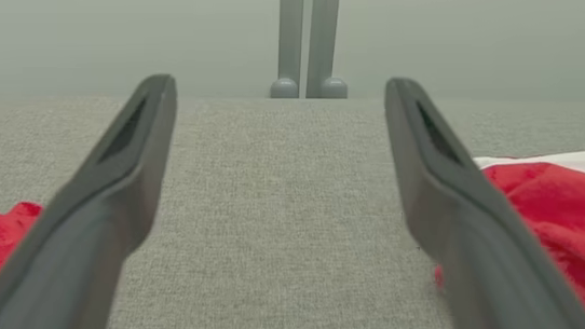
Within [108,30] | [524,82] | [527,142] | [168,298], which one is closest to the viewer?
[168,298]

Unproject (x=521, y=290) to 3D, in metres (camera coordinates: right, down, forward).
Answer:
(0.028, 0.015, 0.069)

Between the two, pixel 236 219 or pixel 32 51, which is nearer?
pixel 236 219

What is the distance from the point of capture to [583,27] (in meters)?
0.749

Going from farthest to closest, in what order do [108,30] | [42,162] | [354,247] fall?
[108,30]
[42,162]
[354,247]

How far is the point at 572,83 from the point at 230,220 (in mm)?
680

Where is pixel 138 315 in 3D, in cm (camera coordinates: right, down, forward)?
(-7.6, 7.3, 27.3)

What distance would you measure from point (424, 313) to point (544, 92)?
0.642 meters

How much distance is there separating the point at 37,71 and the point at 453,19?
0.587 meters

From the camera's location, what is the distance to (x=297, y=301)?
285 mm

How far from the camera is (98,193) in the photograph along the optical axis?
78 mm

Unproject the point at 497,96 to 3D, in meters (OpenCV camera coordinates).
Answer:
(0.309, -0.104, 0.808)

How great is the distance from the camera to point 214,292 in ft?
0.939

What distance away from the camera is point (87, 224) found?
0.242ft

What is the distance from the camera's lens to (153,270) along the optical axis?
0.969 feet

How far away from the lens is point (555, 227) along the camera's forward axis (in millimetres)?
255

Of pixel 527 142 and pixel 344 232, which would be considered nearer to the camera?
pixel 344 232

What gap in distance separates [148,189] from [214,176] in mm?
276

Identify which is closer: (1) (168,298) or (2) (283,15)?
(1) (168,298)

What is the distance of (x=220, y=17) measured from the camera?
694mm

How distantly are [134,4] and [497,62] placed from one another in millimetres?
524

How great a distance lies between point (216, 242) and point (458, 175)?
242 mm

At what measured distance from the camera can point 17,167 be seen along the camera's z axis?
1.187 feet
